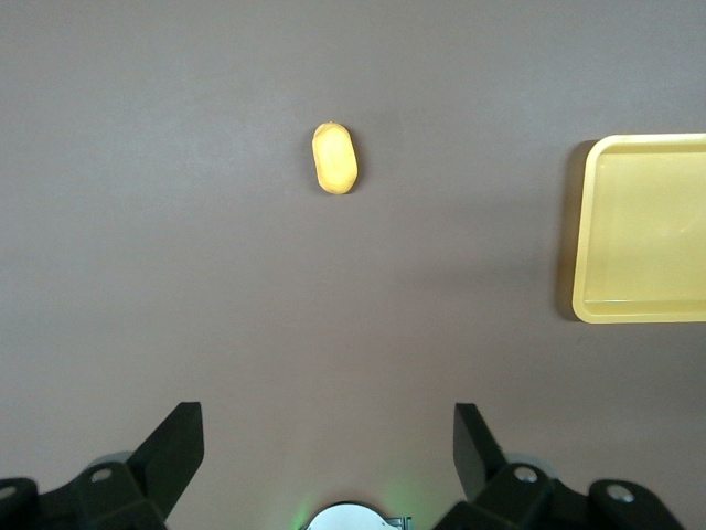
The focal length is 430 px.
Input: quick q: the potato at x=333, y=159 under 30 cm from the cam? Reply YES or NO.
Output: NO.
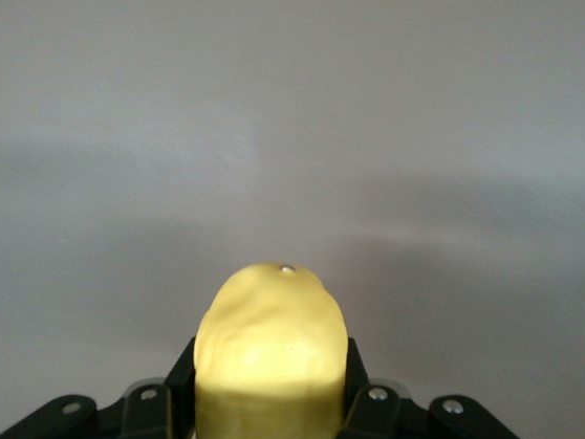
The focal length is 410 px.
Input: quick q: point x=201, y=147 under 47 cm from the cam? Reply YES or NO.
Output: YES.
